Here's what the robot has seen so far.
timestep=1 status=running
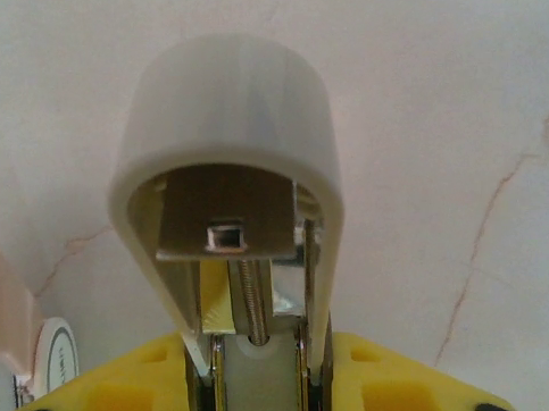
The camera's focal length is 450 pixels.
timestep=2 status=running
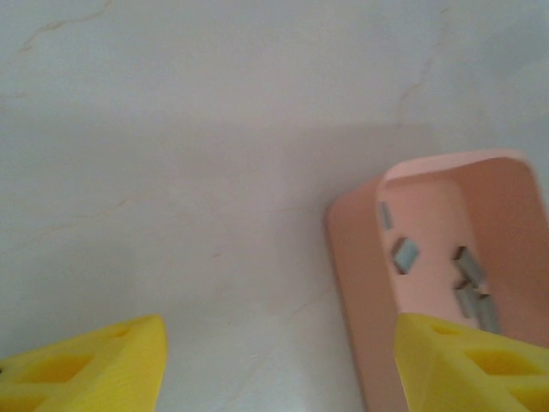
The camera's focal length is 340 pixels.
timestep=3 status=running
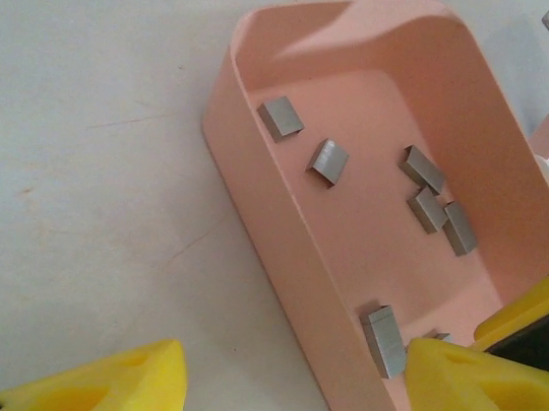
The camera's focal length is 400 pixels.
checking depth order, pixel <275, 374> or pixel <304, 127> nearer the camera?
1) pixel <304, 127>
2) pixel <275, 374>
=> 2) pixel <275, 374>
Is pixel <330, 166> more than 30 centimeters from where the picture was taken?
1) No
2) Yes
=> 1) No
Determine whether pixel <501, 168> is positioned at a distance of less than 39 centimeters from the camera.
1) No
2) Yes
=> 2) Yes
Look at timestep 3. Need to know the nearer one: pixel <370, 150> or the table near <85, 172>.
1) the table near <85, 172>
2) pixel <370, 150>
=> 1) the table near <85, 172>
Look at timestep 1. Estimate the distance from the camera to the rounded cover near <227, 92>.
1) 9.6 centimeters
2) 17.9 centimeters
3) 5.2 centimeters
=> 3) 5.2 centimeters
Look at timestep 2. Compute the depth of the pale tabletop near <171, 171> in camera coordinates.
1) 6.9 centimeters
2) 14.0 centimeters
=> 2) 14.0 centimeters
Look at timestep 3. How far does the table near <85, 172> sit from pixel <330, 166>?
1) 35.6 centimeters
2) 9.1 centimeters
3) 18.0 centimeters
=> 2) 9.1 centimeters
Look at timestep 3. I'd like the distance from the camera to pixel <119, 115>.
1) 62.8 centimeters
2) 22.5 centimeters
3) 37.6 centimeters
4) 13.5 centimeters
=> 4) 13.5 centimeters
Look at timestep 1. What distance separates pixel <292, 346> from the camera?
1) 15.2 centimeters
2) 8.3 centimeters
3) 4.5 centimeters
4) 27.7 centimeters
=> 2) 8.3 centimeters
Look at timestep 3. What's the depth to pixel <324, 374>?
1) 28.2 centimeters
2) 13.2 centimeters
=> 2) 13.2 centimeters
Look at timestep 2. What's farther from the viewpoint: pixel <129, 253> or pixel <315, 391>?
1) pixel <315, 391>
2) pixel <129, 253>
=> 1) pixel <315, 391>
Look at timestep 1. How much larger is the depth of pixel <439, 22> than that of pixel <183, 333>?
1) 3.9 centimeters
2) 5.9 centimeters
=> 2) 5.9 centimeters
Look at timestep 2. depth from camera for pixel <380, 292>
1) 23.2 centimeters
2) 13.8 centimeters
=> 2) 13.8 centimeters
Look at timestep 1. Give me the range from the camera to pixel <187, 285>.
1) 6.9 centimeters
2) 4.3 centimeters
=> 1) 6.9 centimeters
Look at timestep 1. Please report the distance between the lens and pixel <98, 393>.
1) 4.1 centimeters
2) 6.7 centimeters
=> 2) 6.7 centimeters
